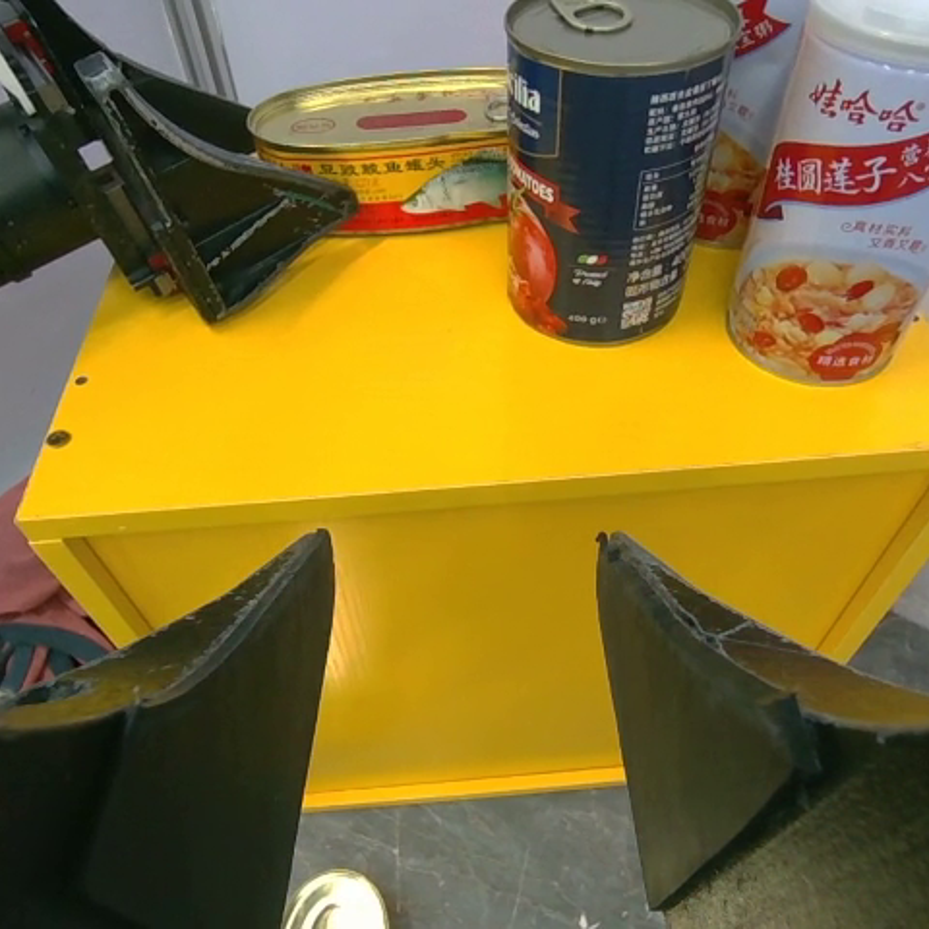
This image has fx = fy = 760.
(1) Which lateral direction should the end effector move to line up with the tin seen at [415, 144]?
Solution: left
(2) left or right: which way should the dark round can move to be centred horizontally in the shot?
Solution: left
